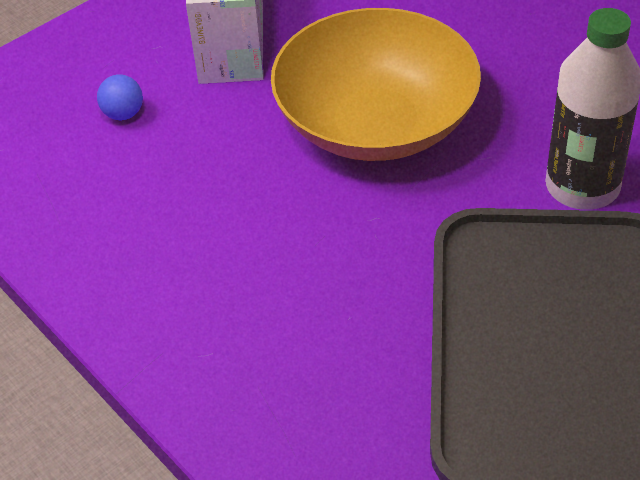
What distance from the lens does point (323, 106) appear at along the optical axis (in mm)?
1087

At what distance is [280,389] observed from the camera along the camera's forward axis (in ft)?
2.951

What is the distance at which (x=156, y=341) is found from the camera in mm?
933

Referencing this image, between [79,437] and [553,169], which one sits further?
[79,437]

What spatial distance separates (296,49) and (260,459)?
0.388 meters

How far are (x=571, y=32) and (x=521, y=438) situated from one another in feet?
1.465

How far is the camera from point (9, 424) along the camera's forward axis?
75.98 inches

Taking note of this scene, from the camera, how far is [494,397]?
88.3 centimetres

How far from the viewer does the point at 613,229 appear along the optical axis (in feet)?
3.220

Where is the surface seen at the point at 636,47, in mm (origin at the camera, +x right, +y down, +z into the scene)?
(288, -175, 1128)

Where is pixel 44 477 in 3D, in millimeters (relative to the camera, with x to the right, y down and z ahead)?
(-415, 358, 1865)

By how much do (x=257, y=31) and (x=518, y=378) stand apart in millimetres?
391

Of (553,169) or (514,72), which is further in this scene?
(514,72)

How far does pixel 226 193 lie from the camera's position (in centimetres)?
103.1

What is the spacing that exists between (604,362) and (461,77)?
0.296 meters

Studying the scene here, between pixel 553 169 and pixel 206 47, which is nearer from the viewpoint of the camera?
pixel 553 169

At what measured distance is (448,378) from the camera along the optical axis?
89.5 centimetres
